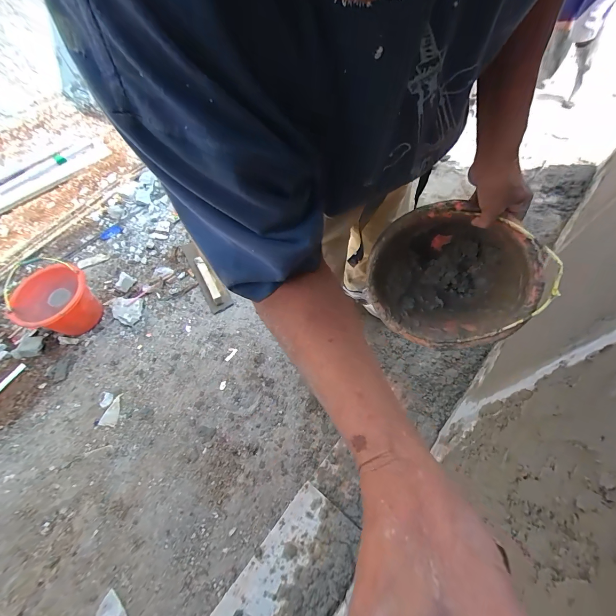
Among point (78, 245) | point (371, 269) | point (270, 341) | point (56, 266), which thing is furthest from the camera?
point (78, 245)

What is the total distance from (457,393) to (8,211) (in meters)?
2.43

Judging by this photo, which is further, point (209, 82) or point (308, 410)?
point (308, 410)

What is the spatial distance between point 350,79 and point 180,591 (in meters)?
1.24

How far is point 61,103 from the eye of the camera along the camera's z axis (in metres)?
2.02

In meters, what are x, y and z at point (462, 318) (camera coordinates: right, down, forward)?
(0.328, 0.023, 0.629)

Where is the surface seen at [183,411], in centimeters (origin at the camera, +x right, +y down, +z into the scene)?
(-45.9, 38.3, 109.1)

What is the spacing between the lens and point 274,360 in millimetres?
1184

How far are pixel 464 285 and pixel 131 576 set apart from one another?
4.087 feet

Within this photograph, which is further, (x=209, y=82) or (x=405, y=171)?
(x=405, y=171)

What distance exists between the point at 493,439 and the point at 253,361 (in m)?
0.82

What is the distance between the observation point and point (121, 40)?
0.445 ft

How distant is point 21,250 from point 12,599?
145.1cm

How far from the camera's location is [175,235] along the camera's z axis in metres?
1.51

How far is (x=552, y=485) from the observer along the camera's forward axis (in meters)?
0.39

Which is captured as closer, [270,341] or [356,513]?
[356,513]

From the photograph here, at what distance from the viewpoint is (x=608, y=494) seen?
1.010 feet

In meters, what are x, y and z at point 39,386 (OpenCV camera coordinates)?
(-1.057, 0.308, 1.165)

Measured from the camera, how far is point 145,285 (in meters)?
1.33

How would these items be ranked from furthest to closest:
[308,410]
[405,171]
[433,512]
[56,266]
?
[56,266]
[308,410]
[405,171]
[433,512]

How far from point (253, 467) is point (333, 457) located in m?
0.28

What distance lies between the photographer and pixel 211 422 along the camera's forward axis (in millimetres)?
1077

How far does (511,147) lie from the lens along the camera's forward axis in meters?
0.41
